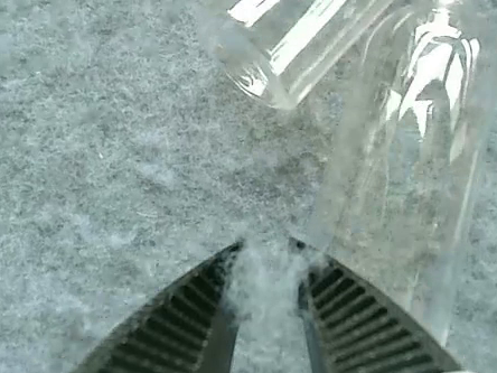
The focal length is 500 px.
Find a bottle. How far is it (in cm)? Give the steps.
Position in the image: (395, 201)
Opposite edges: (338, 128), (480, 159)
Size in the image = √((480 - 338)² + (159 - 128)²) = 145 px
True size ≈ 4.8 cm
Distance = focal length · true size / size in the image = 500 · 4.8 / 145 = 16.6 cm
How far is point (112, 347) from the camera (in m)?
0.092
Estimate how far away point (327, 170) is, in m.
0.167
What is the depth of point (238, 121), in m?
0.172
